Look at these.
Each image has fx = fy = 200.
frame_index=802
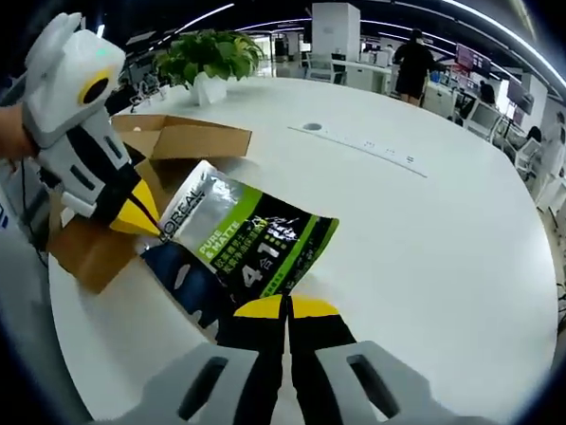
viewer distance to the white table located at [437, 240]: 18.4 centimeters
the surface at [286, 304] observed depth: 9.9 centimeters
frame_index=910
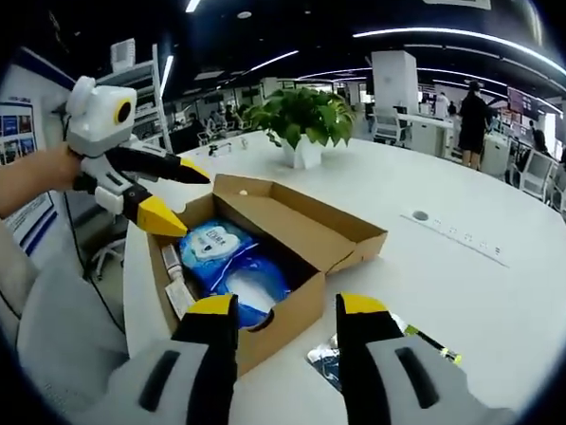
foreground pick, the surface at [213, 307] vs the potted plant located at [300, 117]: the surface at [213, 307]
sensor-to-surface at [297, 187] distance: 57.0 centimeters
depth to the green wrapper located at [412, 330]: 17.6 centimeters
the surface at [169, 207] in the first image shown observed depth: 16.5 centimeters
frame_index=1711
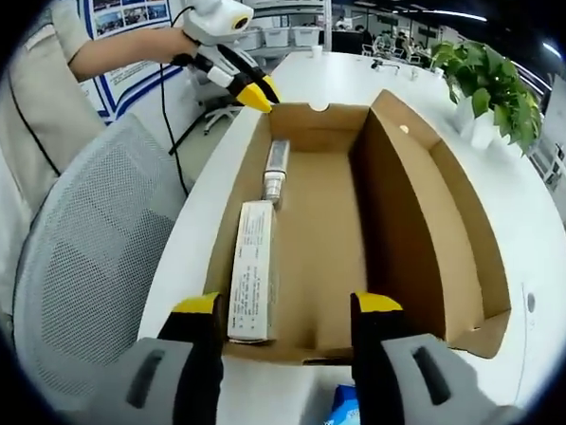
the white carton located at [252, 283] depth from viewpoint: 13.3 centimeters
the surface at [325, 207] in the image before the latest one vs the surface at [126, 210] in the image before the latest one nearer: the surface at [126, 210] in the image before the latest one
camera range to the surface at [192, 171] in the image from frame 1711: 152.9 centimeters
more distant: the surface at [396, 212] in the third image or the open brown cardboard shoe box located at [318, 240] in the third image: the open brown cardboard shoe box located at [318, 240] in the third image
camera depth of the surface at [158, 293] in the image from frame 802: 15.6 centimeters
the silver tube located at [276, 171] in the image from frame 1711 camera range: 25.1 centimeters
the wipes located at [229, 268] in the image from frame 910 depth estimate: 25.3 centimeters
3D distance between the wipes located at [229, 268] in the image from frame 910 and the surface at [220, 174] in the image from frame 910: 21.4 centimeters
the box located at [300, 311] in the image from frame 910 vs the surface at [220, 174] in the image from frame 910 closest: the box located at [300, 311] in the image from frame 910
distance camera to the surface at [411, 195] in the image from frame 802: 23.8 centimeters
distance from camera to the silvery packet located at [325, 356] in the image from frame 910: 17.9 centimeters
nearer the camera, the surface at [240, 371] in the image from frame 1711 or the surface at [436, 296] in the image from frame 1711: the surface at [436, 296] in the image from frame 1711
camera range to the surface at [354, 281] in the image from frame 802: 16.4 centimeters
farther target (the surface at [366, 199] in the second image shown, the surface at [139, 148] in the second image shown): the surface at [366, 199] in the second image shown
